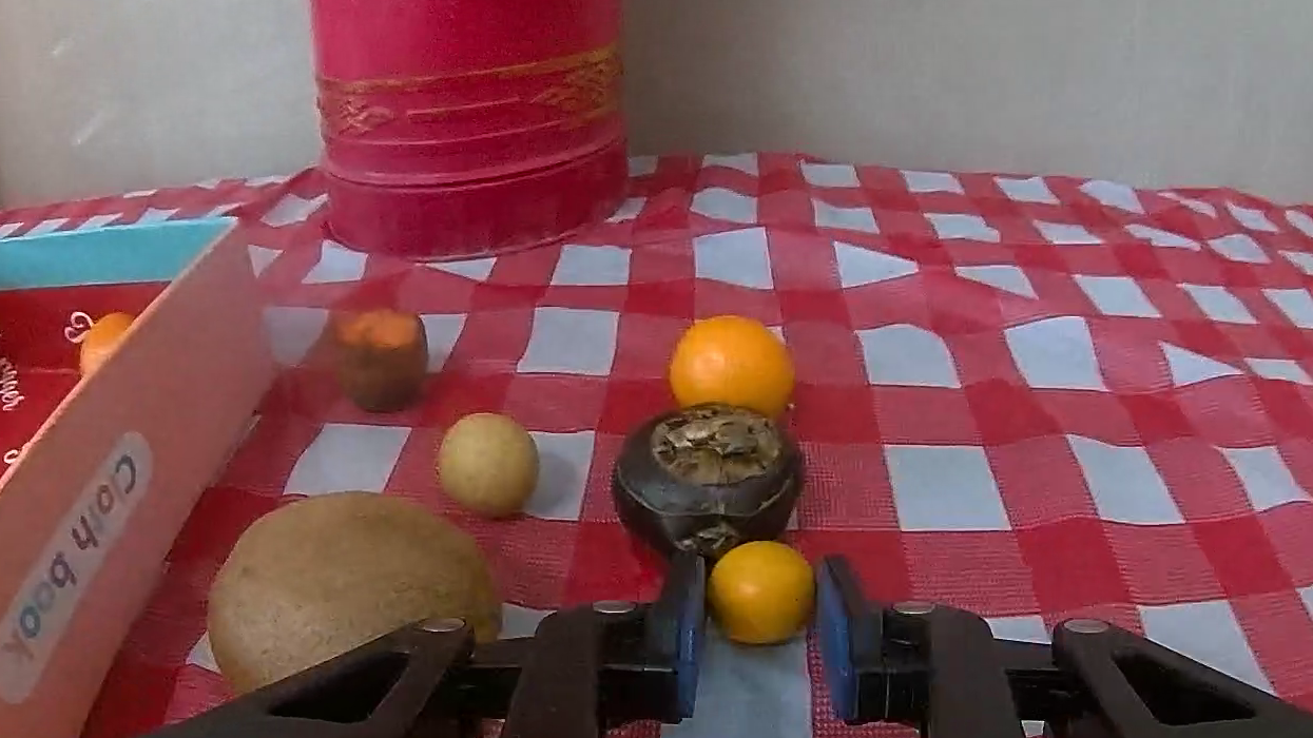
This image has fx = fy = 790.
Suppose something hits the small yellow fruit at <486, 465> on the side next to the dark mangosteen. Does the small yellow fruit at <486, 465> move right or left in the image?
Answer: left
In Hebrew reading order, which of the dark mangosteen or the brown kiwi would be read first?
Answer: the dark mangosteen
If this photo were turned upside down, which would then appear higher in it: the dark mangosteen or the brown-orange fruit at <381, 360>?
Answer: the dark mangosteen
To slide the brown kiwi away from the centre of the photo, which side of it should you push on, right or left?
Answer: right
